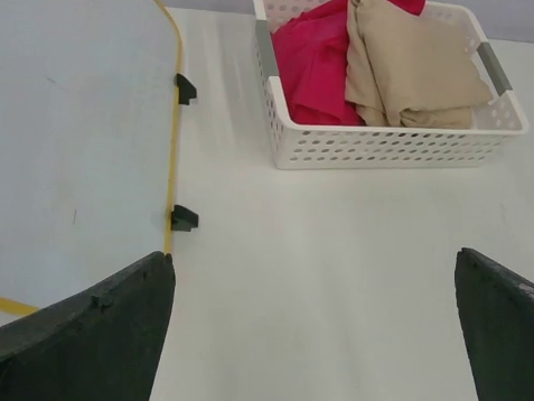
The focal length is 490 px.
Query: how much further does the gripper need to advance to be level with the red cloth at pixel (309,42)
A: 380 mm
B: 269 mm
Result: A
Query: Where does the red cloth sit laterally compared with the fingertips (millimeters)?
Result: Left 6 mm
